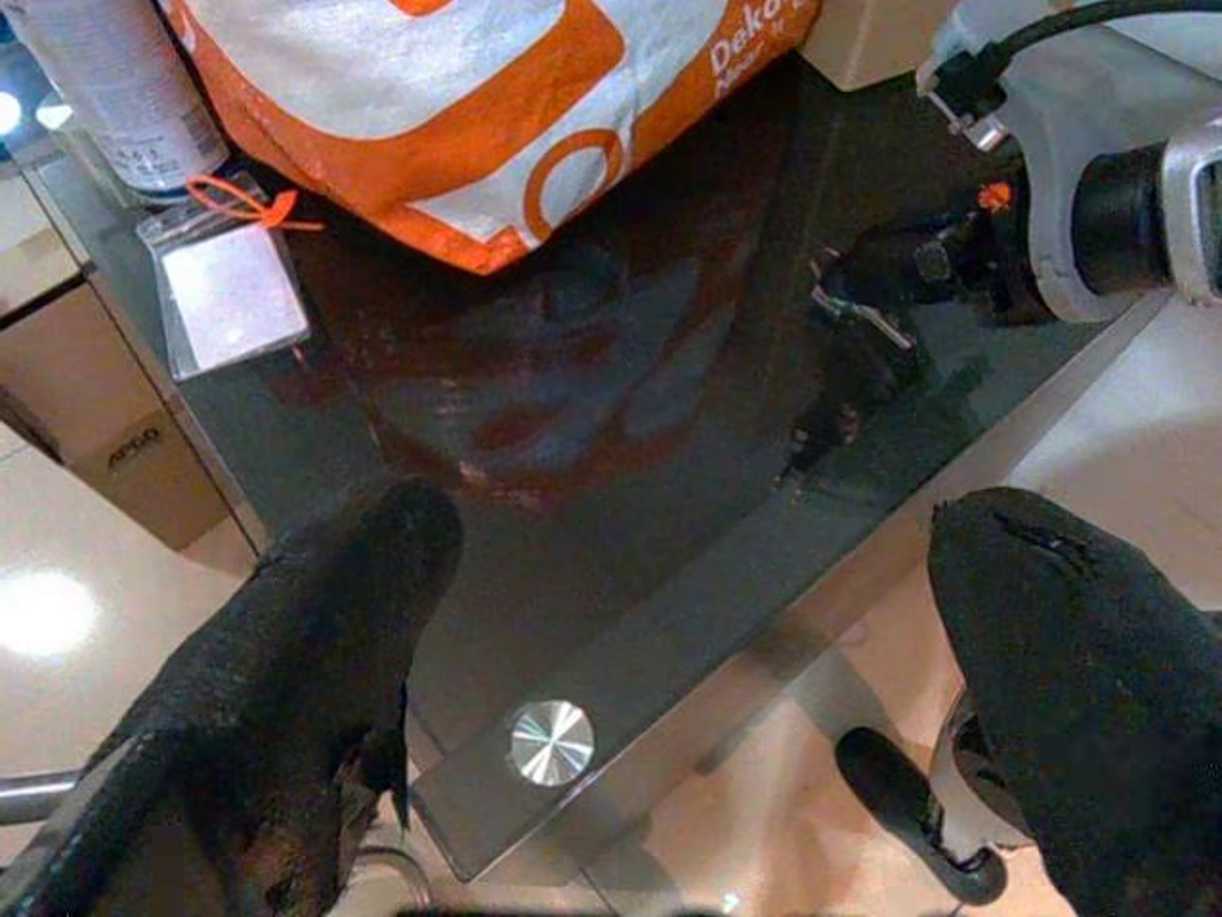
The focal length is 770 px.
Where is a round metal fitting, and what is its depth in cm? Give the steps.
Position in the image: (552, 744)
Endpoints: (544, 788), (558, 699)
Size in the image = sqrt((558 - 544)**2 + (788 - 699)**2) = 90 px
Real size ~ 3.0 cm
Distance = focal length * real size / size in the image = 770 * 3.0 / 90 = 25.7 cm
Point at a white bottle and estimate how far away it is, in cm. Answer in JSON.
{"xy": [115, 96], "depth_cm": 33.4}
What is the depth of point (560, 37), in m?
0.287
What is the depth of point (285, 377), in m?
0.340
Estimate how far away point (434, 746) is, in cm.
27.1
